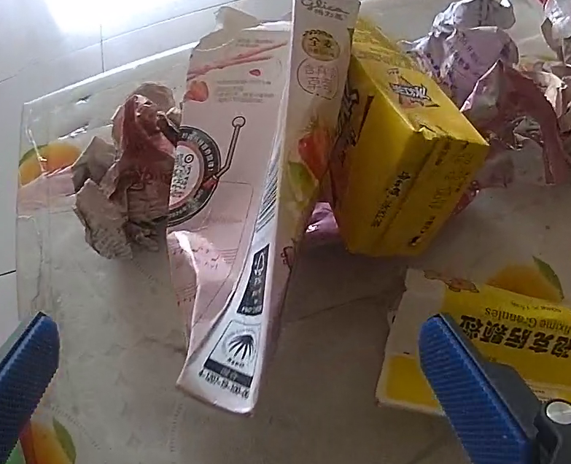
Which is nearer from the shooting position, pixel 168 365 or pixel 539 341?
pixel 539 341

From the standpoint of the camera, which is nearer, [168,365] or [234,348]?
[234,348]

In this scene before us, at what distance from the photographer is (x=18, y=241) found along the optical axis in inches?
8.89

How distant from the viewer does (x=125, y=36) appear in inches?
39.48

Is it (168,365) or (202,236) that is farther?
(168,365)

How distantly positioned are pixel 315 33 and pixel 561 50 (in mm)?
165

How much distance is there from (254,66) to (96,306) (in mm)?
137

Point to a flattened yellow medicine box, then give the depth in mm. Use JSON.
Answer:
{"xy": [525, 352], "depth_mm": 156}

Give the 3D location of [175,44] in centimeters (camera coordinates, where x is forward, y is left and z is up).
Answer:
(96.5, 25.4, 43.7)

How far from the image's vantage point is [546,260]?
0.20 metres

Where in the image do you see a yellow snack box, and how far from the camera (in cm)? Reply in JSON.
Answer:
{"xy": [401, 170], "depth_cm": 14.1}

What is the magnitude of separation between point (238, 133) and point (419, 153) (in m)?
0.07

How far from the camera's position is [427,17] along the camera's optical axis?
0.968ft

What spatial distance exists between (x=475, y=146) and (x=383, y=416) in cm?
11.5

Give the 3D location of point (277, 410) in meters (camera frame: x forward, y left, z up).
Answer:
(0.182, 0.002, -0.076)

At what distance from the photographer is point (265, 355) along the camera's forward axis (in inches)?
4.57

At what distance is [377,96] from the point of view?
0.489 feet

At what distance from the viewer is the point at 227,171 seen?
159 mm

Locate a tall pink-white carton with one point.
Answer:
[262, 199]

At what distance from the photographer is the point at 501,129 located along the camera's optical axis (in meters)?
0.19
